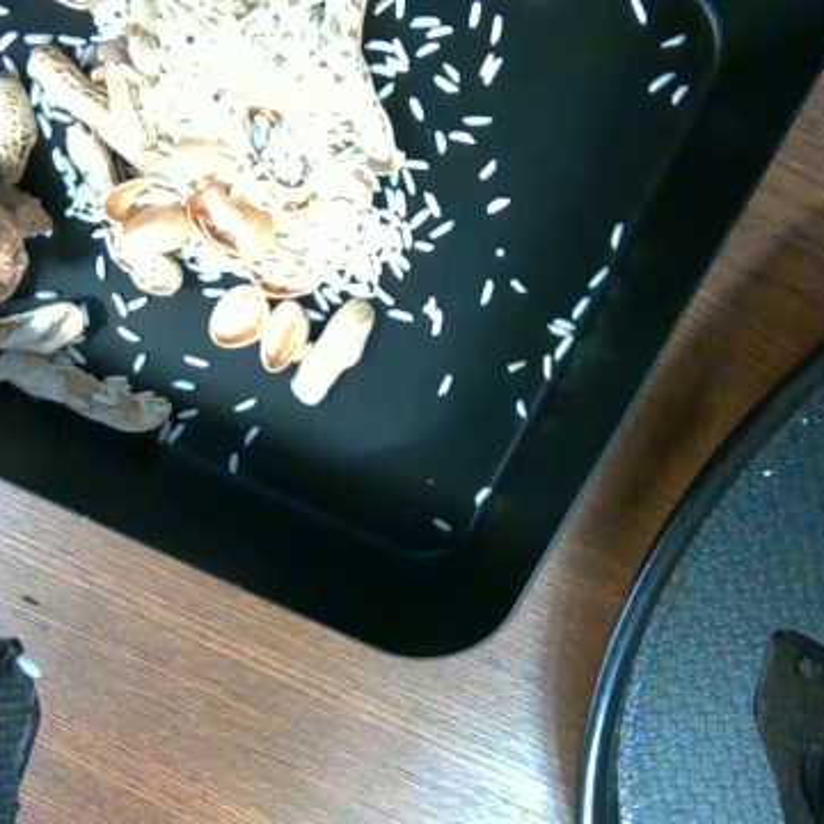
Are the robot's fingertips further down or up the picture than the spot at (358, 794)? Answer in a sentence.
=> The robot's fingertips are further up in the picture.
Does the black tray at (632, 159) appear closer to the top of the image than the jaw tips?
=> Yes.
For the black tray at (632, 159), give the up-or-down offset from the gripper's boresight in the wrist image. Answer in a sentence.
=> Nudge it 4.7 centimetres up.
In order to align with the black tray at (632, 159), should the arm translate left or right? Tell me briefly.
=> The black tray at (632, 159)? right.
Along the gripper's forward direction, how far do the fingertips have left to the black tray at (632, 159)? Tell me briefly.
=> Estimated 13.1 centimetres.
